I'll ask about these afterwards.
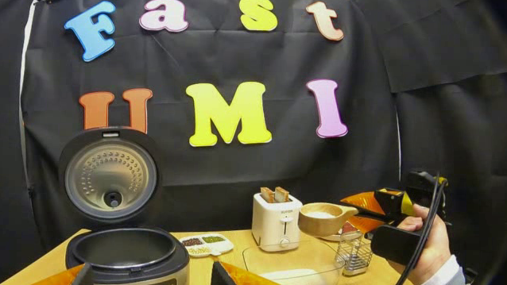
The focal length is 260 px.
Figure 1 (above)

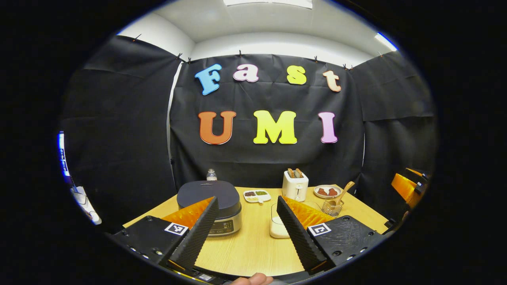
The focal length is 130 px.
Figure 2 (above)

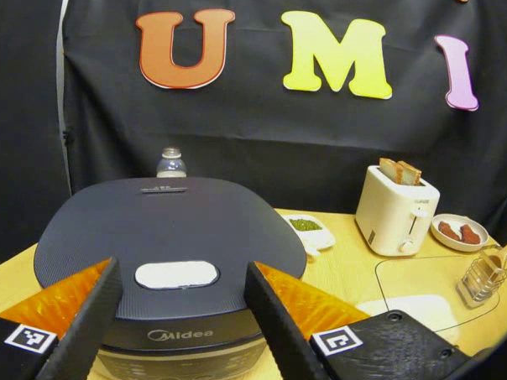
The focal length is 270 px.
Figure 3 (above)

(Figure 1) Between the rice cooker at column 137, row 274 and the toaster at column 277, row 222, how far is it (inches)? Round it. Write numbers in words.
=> Seventeen inches.
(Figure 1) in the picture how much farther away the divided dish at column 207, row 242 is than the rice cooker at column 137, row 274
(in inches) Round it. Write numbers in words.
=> Seventeen inches.
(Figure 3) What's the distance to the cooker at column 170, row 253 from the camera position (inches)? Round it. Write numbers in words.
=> Seven inches.
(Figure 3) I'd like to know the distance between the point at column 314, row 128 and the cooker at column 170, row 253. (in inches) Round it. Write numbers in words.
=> Twenty-six inches.
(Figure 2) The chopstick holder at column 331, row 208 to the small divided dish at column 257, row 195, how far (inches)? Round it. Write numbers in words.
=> Seventeen inches.
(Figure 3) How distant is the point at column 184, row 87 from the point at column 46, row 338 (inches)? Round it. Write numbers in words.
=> Thirty inches.
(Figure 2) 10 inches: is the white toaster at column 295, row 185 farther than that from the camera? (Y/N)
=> Y.
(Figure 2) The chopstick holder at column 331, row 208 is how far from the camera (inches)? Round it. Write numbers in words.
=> Sixteen inches.
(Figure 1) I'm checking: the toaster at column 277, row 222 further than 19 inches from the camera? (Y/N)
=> Y.
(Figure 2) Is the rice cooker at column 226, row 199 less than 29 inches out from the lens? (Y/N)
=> Y.
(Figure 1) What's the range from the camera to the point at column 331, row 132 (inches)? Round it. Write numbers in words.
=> Forty-one inches.
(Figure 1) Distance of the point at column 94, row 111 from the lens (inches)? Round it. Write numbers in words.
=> Thirty-five inches.
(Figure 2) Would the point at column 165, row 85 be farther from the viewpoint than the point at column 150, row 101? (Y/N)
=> Y.
